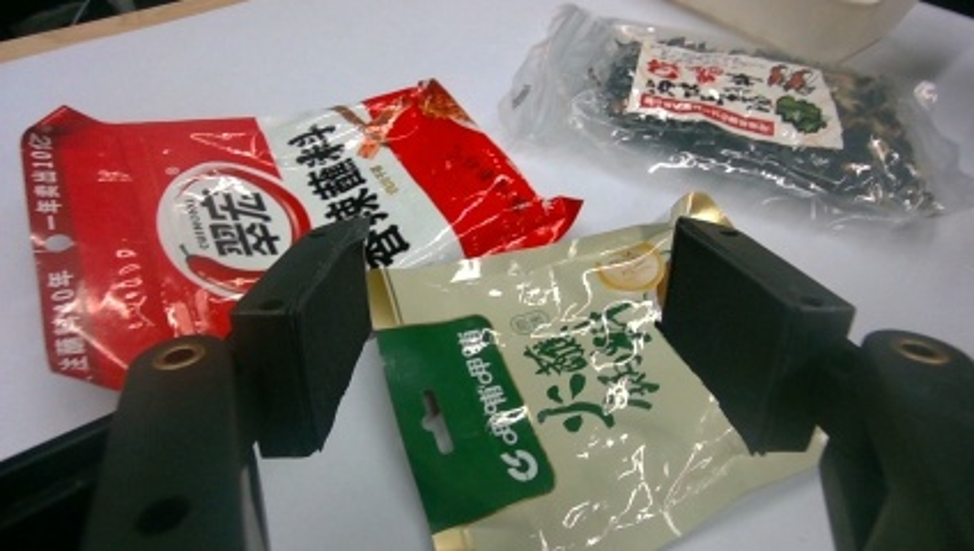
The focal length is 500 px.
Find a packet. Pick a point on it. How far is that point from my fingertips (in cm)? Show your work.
Where the fingertips would meet: pixel (508, 254), depth ≈ 10.8 cm
Packet: pixel (173, 203), depth ≈ 22.7 cm
Ahead = object depth − fingertip depth = 22.7 − 10.8 = 11.9 cm
Right of the fingertips ≈ -14.8 cm
Down from the fingertips ≈ -2.9 cm
Total distance = √(ahead² + right² + down²) = √(11.9² + (-14.8)² + (-2.9)²) = 19.2 cm
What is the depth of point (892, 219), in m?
0.262
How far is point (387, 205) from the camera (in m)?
0.245
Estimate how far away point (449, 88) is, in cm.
33.2
